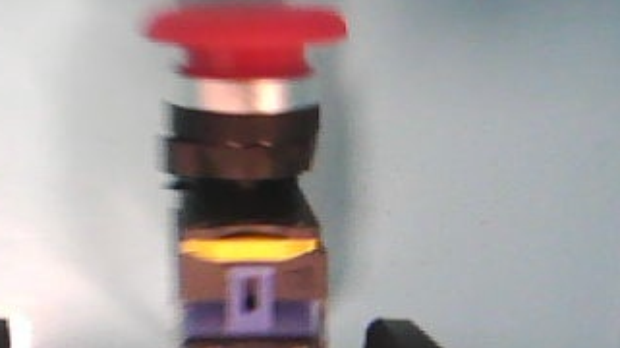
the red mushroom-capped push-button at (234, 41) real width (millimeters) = 14
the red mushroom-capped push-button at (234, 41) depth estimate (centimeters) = 17.9
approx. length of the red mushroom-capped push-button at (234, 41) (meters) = 0.034
